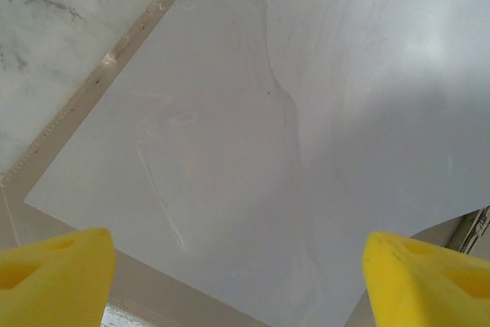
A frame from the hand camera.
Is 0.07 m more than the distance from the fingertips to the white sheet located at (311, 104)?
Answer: no
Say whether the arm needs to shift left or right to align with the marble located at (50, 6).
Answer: Pretty sure it's left.
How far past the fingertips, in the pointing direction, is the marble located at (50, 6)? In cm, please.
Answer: 7.9 cm along the approach axis.
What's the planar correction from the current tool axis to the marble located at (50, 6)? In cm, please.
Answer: Go 8.1 cm left and 5.6 cm up.
